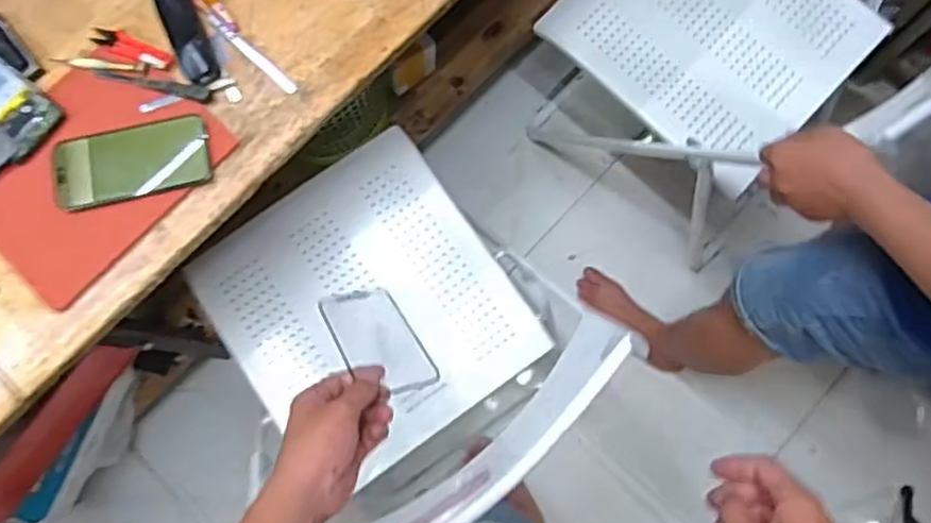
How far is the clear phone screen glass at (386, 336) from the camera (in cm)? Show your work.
Edge pixels: (342, 293), (407, 393)
Real size ≈ 11.6 cm
Size in pixels = √((407 − 342)² + (393 − 293)²) = 119 px
Focal length ≈ 720 px
Distance from the camera = focal length × real size / size in pixels = 720 × 11.6 / 119 = 70.2 cm
